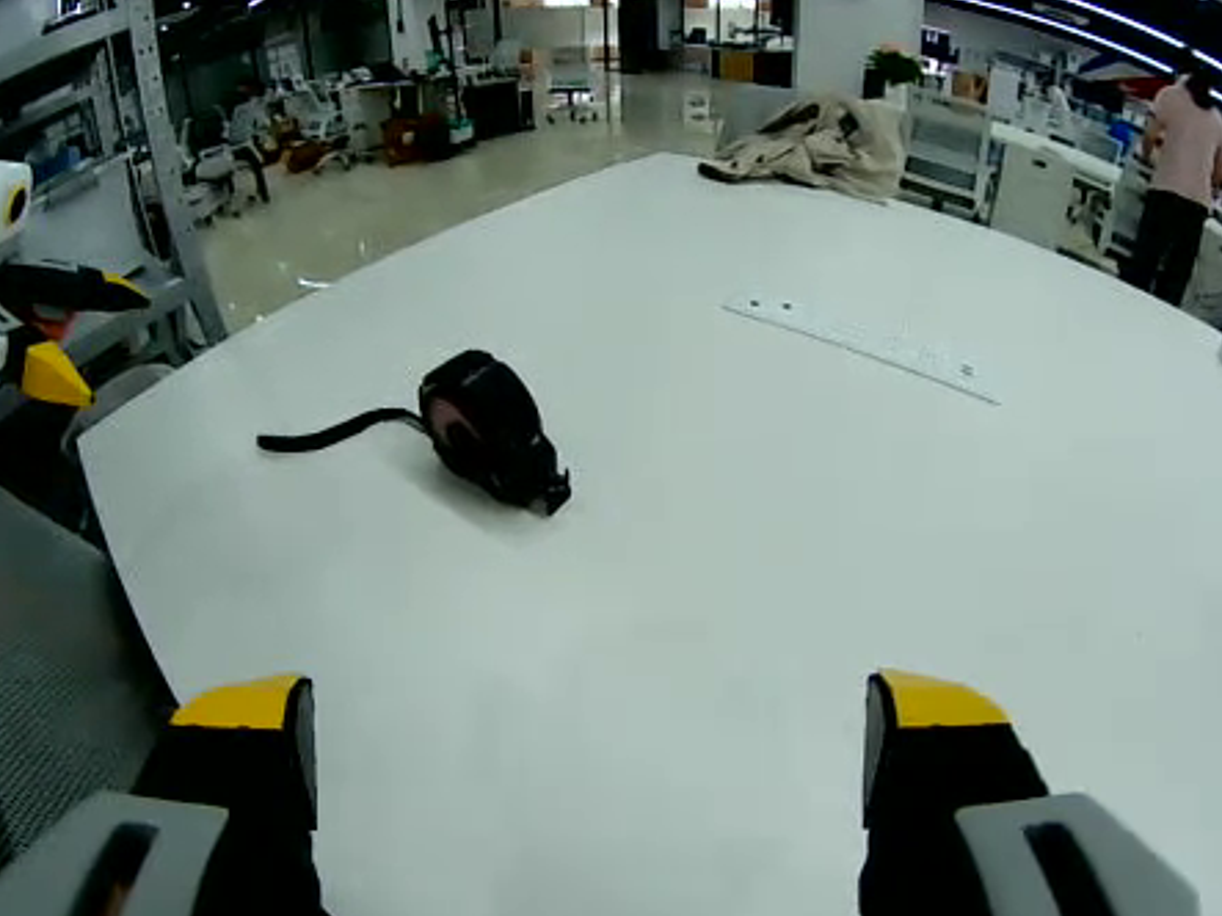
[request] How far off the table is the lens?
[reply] Approx. 10.8 inches
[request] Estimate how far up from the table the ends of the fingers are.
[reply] Approx. 5.9 inches
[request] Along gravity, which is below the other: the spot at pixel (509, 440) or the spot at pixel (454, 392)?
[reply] The spot at pixel (509, 440)
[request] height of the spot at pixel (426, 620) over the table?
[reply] Approx. 0.0 inches
